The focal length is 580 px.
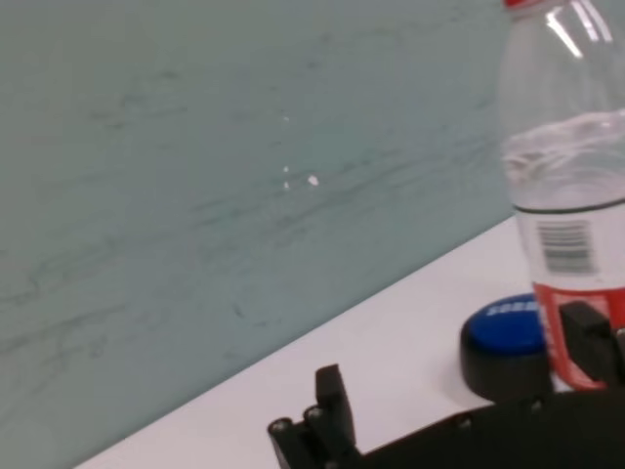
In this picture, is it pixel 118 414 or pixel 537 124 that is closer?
pixel 537 124

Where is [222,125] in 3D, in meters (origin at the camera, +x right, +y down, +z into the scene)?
(-0.077, -0.095, 0.464)

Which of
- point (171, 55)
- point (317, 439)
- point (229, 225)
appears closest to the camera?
point (317, 439)

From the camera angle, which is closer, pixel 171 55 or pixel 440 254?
pixel 171 55

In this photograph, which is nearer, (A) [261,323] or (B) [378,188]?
(A) [261,323]

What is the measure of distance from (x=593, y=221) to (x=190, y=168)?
30.7cm

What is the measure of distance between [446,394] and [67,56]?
0.34 meters

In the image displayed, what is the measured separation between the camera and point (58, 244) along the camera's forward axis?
0.41m

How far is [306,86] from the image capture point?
0.50m

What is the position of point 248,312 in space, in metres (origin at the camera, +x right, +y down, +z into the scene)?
(-0.060, 0.056, 0.491)

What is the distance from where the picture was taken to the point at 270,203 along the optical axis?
1.614 ft

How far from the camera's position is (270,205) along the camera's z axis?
1.615 ft

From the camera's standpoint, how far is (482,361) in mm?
341

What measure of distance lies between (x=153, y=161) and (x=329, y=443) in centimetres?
33.3

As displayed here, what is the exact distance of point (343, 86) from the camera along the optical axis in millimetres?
518

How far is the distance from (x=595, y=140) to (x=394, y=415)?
0.681 feet

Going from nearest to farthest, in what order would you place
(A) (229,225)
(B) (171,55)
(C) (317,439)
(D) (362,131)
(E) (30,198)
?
(C) (317,439) → (E) (30,198) → (B) (171,55) → (A) (229,225) → (D) (362,131)

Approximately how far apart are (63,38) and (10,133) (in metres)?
0.07

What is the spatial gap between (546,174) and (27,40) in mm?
338

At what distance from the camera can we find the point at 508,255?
1.786ft

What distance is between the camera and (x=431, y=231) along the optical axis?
587 mm

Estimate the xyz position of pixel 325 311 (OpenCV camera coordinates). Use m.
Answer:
(0.006, 0.060, 0.531)

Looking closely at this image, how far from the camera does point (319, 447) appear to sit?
0.517 feet
